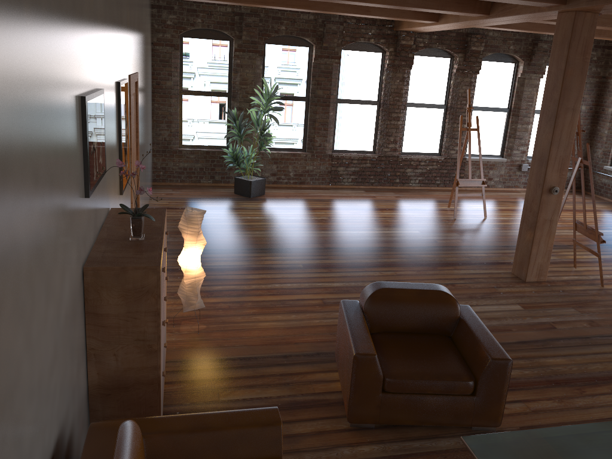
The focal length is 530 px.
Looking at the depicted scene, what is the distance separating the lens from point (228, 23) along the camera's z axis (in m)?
9.36

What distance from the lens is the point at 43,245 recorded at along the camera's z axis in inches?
79.7

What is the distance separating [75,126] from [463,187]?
385 inches

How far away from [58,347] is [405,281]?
445 centimetres

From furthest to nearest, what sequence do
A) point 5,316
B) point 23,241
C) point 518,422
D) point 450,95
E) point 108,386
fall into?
point 450,95 > point 518,422 > point 108,386 > point 23,241 > point 5,316

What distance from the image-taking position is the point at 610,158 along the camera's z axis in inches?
445

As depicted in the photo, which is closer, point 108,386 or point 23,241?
point 23,241

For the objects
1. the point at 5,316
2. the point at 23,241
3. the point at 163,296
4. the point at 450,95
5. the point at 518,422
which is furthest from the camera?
the point at 450,95

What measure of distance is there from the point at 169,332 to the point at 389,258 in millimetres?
3195

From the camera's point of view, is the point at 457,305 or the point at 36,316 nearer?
the point at 36,316

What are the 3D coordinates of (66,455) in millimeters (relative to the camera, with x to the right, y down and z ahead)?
(-1119, 1172, 2476)

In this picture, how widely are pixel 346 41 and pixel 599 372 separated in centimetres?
724

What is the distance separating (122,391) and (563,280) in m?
5.44

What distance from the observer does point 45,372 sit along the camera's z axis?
6.81 ft

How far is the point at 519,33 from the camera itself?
10631mm

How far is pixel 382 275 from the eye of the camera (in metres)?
6.24

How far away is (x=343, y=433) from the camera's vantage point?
3509mm

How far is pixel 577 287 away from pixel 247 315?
4008 mm

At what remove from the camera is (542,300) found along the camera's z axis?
19.2 ft

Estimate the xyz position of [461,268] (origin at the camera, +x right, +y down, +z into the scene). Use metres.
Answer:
(1.96, 0.79, 6.68)

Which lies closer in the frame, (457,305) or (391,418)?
(391,418)

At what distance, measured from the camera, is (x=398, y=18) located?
8180mm

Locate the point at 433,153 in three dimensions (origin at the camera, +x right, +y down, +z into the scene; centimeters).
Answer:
(268, -107, 1112)
